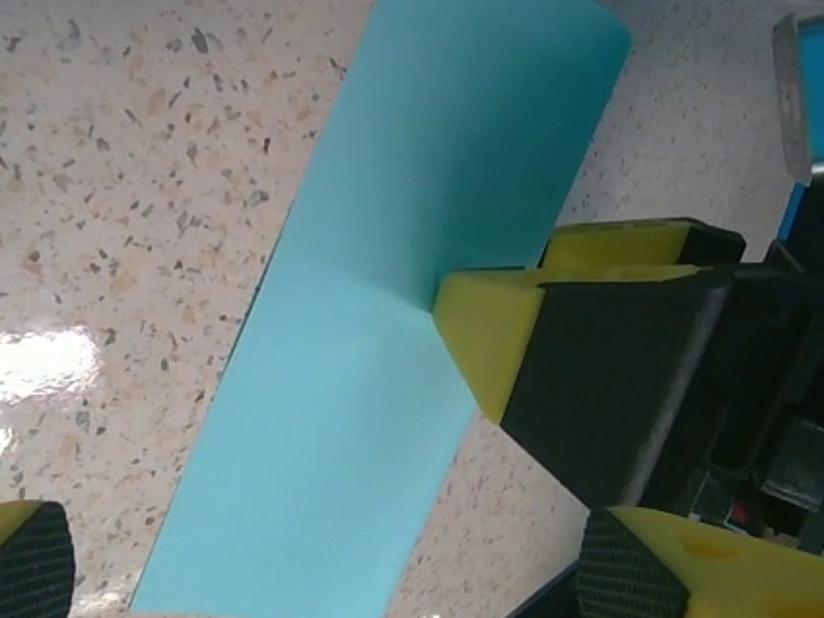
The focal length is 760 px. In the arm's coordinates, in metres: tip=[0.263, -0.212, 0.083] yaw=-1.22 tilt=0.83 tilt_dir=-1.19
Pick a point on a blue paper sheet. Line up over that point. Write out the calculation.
Blue paper sheet: pixel (480, 78)
Spot straight below the gripper: (30, 331)
Offset right in the picture ≈ 0.137 m
Offset up in the picture ≈ 0.025 m
Picture right, in the arm's axes = (cos(yaw), sin(yaw)) = (cos(-1.22), sin(-1.22)) = (0.344, -0.939)
Picture up, in the arm's axes = (-sin(yaw), cos(yaw)) = (0.939, 0.344)
Move = offset right × picture right + offset up × picture up = 0.137 × (0.344, -0.939) + 0.025 × (0.939, 0.344) = (0.071, -0.120) m
Goal = tip + move = (0.263, -0.212) + (0.071, -0.120) = (0.334, -0.332) m
Length of the move = √(0.071² + (-0.120)²) = 0.139 m
Lined up to begin with (within 0.02 m)? 0.139 ≥ 0.02, so no
